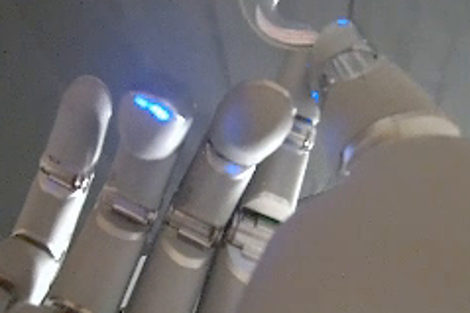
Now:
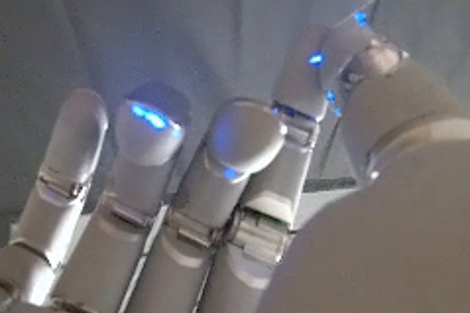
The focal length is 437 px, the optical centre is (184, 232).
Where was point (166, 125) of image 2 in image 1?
moved
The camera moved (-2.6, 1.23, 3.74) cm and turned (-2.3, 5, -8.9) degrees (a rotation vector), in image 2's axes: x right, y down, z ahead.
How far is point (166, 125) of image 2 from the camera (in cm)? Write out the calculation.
Match in image 1: it moved, so can't triangulate
Estimated depth ≈ 10.8 cm
